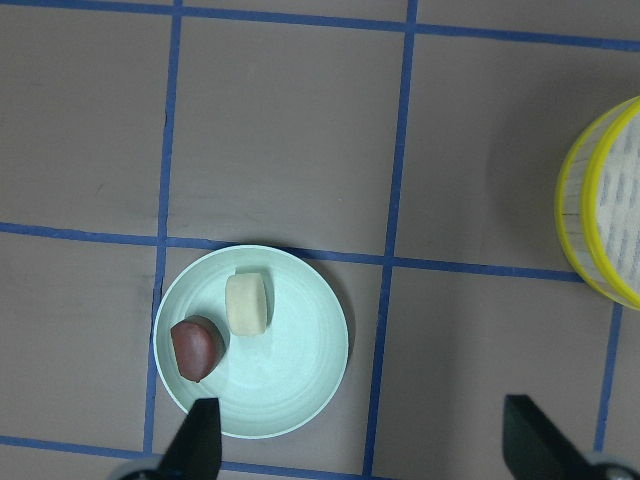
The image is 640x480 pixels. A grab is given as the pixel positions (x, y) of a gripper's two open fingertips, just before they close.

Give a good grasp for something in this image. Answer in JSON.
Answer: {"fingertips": [[221, 301], [277, 300]]}

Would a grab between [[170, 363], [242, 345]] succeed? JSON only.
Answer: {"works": true}

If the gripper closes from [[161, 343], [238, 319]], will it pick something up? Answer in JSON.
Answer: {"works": false, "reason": "blocked"}

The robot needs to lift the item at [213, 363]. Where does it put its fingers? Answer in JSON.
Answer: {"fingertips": [[198, 304], [207, 384]]}

